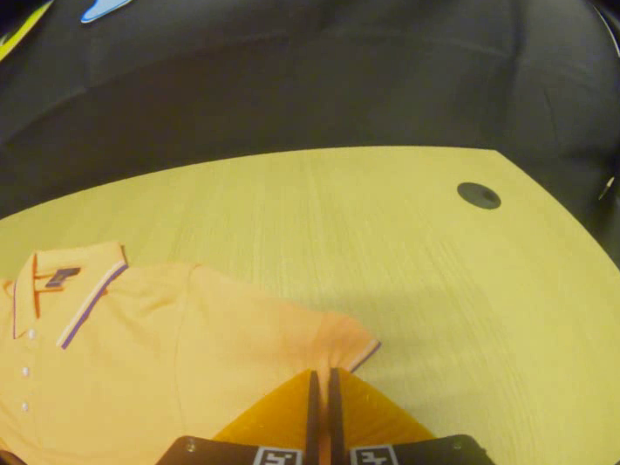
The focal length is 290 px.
Q: How far off is the sleeve at (330, 345) from whoever took this picture? I need it in millimeters.
A: 154 mm
Q: Camera-to-purple-and-white trimmed collar at (94, 299) range? I need it in millimeters.
A: 178 mm
Q: I want to know how far the point at (405, 109) is from the camera. I need it in millimeters.
A: 352 mm
